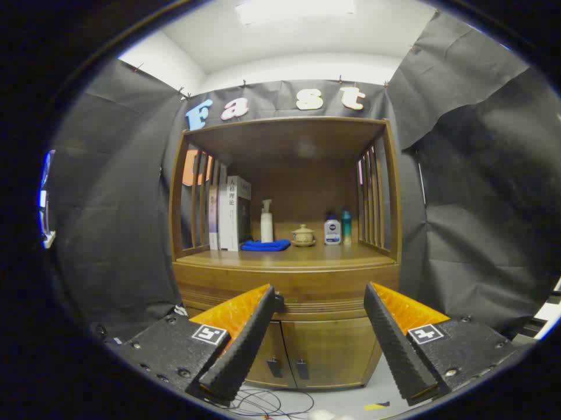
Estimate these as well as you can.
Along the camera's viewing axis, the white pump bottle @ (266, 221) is 27 in out.
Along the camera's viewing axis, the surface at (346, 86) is 43 in out.
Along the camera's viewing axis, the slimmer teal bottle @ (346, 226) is 26 in out.
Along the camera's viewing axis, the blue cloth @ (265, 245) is 23 in out.
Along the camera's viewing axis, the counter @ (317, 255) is 19 in out.
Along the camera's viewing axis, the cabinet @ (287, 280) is 14 in out.
